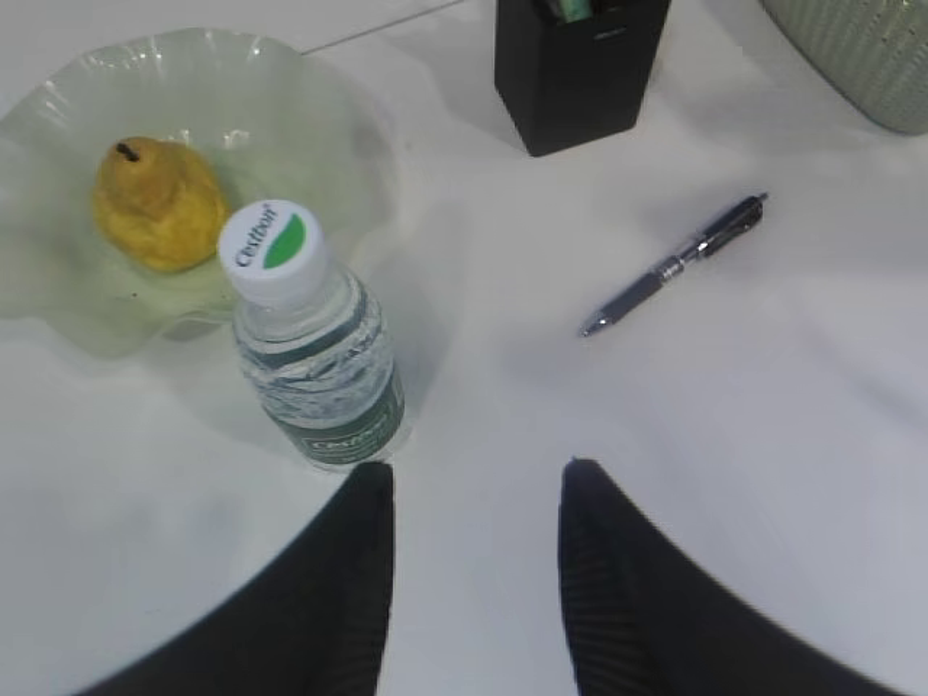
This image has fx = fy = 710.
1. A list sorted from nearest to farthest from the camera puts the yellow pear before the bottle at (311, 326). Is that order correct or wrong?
wrong
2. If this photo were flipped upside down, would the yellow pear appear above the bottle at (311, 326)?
no
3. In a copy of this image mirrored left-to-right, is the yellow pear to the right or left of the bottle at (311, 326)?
right
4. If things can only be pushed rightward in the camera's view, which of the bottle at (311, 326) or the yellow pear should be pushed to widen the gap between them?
the bottle
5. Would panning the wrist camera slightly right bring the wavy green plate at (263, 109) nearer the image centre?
no
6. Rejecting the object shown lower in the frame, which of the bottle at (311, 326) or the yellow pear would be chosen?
the yellow pear
